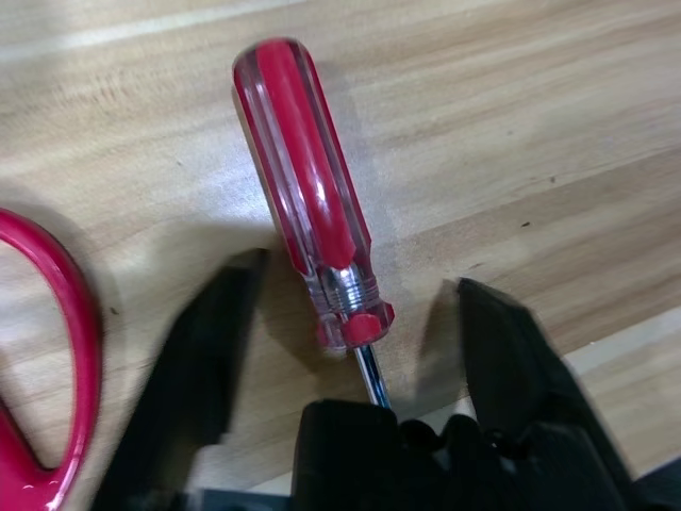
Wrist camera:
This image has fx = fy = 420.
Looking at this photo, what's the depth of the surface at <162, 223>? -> Roughly 11.8 centimeters
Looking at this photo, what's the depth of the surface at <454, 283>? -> Roughly 12.6 centimeters
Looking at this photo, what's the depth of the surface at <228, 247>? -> Roughly 12.0 centimeters
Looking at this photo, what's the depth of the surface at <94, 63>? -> Roughly 11.9 centimeters
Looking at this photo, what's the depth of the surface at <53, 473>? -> Roughly 11.6 centimeters
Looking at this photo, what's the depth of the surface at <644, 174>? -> Roughly 13.4 centimeters
